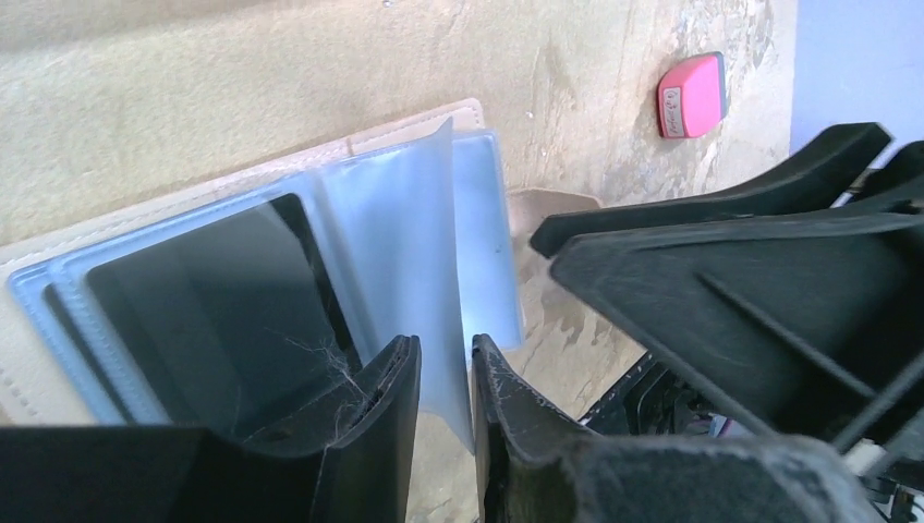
For the little pink block near (x=691, y=87) to be kept by the crop, which half of the frame should be trimmed off, left or right?
Answer: left
In the camera image, if the gripper moves a little to the left, is it moving toward or away from the little pink block near (x=691, y=87)?
Answer: away from
